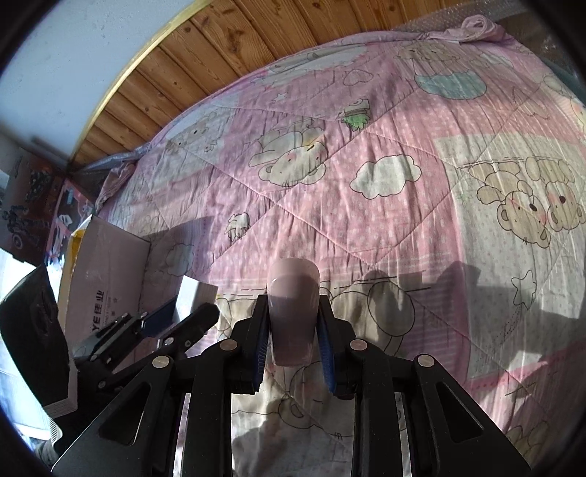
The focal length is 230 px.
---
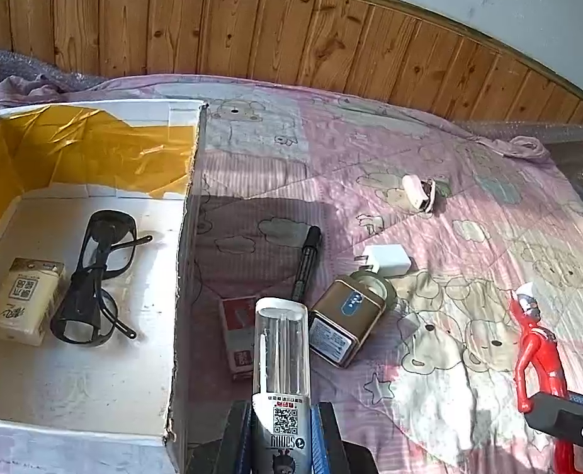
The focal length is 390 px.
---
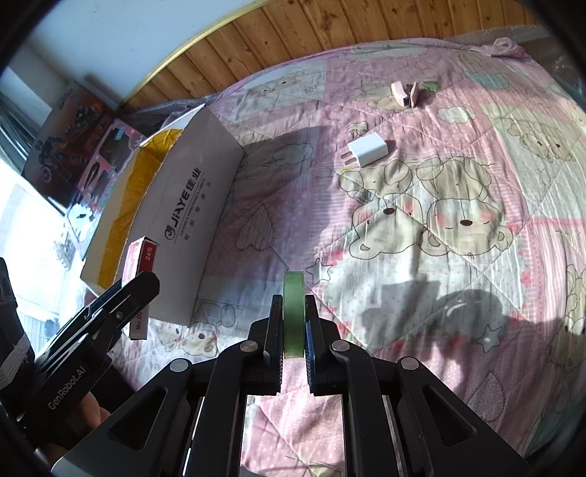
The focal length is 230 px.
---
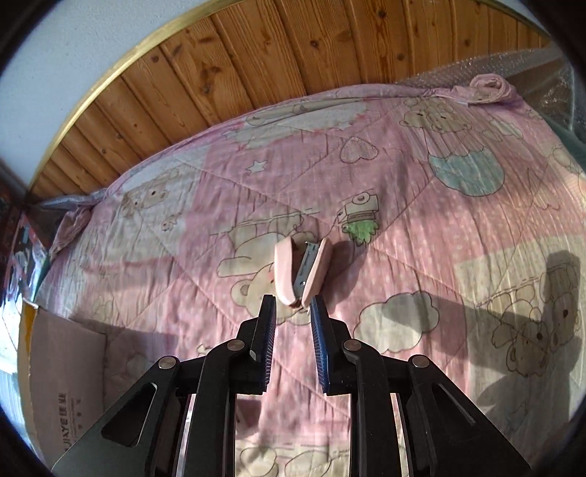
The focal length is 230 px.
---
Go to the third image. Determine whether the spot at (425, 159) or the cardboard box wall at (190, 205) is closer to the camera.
spot at (425, 159)
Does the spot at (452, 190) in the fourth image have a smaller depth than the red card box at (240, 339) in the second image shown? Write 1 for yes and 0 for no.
1
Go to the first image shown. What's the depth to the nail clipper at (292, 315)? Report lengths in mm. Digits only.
100
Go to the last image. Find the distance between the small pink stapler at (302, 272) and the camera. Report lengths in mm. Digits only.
171
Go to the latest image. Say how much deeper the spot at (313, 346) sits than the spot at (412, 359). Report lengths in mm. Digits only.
95
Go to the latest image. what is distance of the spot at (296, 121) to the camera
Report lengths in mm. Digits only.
308
